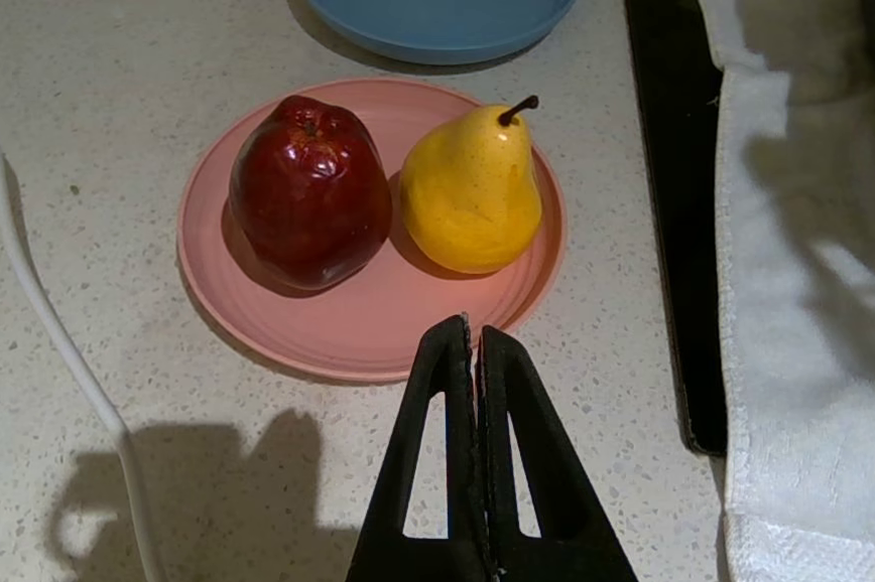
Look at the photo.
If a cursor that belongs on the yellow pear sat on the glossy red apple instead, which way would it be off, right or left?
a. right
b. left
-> b
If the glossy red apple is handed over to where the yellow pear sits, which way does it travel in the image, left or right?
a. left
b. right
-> b
